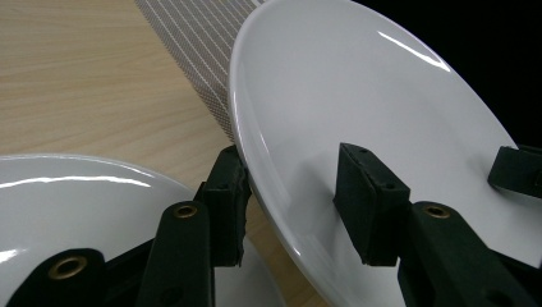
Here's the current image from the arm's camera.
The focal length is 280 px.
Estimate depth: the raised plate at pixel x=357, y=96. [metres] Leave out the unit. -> 0.162
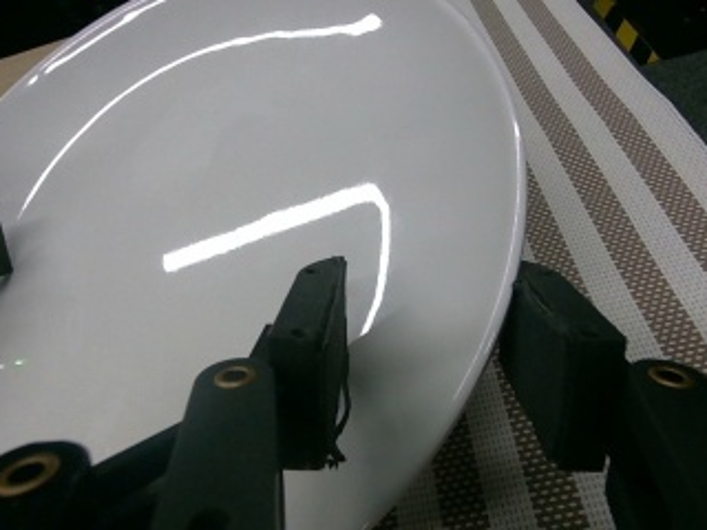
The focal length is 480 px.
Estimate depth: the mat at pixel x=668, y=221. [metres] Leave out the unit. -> 0.150
